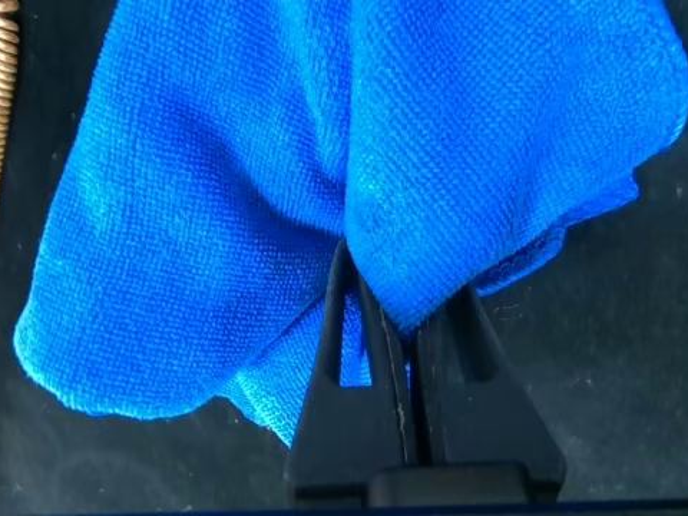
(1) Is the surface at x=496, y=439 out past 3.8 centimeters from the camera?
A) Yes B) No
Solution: A
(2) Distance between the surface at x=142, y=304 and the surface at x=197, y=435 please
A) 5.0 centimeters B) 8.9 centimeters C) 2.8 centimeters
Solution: B
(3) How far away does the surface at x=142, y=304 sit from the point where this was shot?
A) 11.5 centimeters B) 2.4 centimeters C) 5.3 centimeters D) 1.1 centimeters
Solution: A
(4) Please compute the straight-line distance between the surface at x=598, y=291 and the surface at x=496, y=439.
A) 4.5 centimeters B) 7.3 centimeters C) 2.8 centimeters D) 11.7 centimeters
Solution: B
